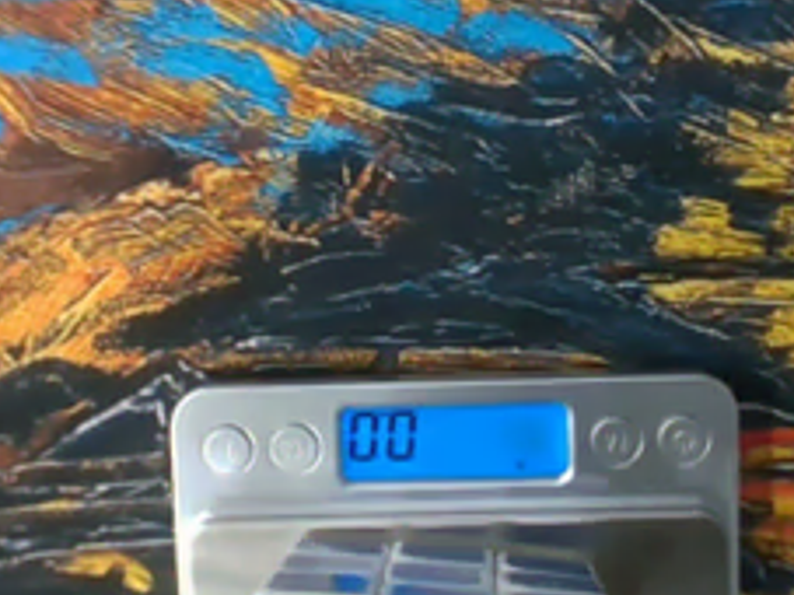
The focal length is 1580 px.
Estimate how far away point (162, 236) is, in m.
0.297
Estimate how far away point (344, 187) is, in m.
0.296
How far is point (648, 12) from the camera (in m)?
0.291
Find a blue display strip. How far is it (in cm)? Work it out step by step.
Position in the image: (452, 439)
Endpoints: (341, 442), (571, 442)
Apparent span = 571 - 341 = 230 px
True span ~ 4.3 cm
Distance from the camera = focal length * true span / apparent span = 1580 * 4.3 / 230 = 29.5 cm
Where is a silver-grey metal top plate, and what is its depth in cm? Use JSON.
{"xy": [239, 502], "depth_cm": 29.4}
